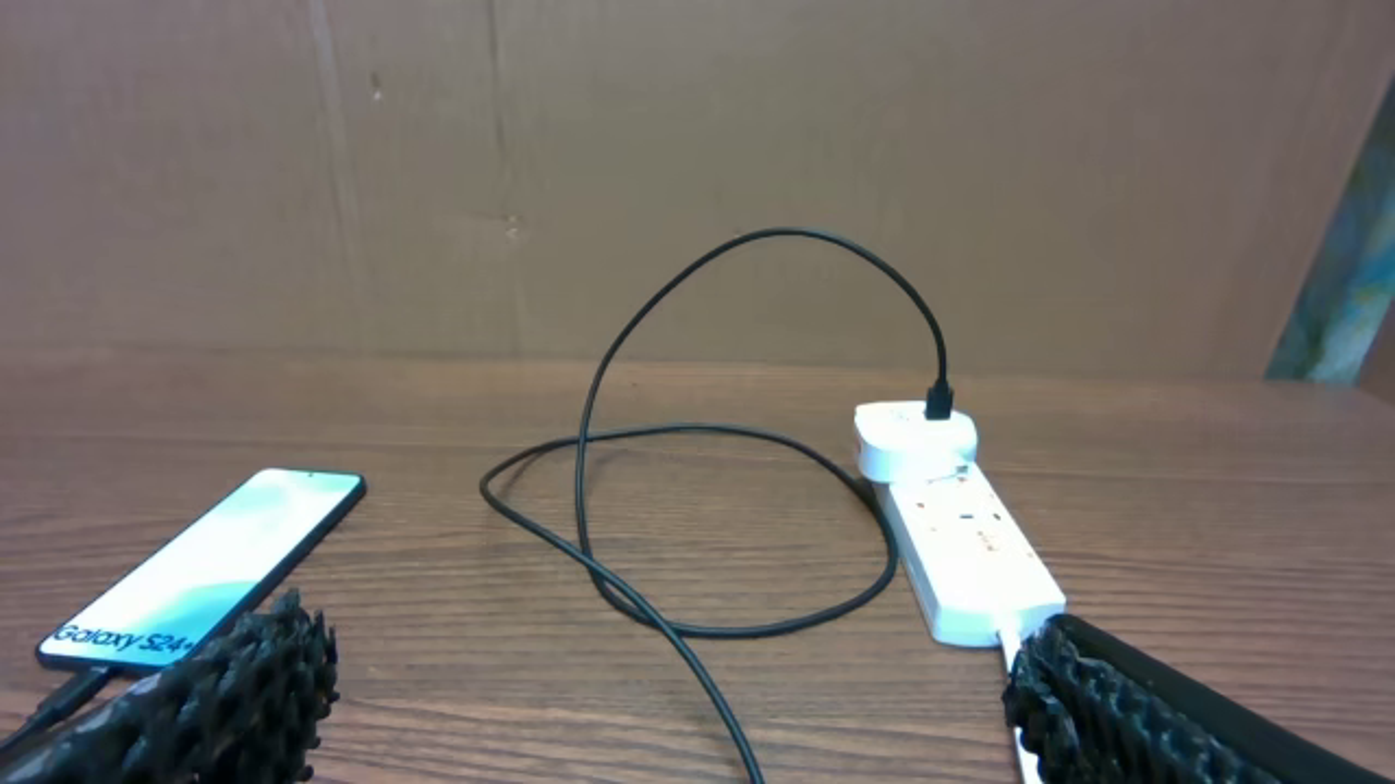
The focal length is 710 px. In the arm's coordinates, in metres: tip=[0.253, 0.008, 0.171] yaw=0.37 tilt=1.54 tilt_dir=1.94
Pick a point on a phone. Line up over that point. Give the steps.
Phone: pixel (210, 576)
Spot straight below the gripper: below the image
Error right in the image ≈ -0.249 m
Error up in the image ≈ 0.210 m
Image right, in the arm's axes = (cos(yaw), sin(yaw)) = (cos(0.37), sin(0.37)) = (0.932, 0.362)
Image up, in the arm's axes = (-sin(yaw), cos(yaw)) = (-0.362, 0.932)
Move = error right * image right + error up * image up = -0.249 * (0.932, 0.362) + 0.210 * (-0.362, 0.932) = (-0.308, 0.106) m
Target = tip + move = (0.253, 0.008) + (-0.308, 0.106) = (-0.055, 0.114) m
Length of the move = sqrt((-0.308)^2 + 0.106^2) = 0.326 m
Lined up already (within 0.02 m)? 0.326 >= 0.02, so no
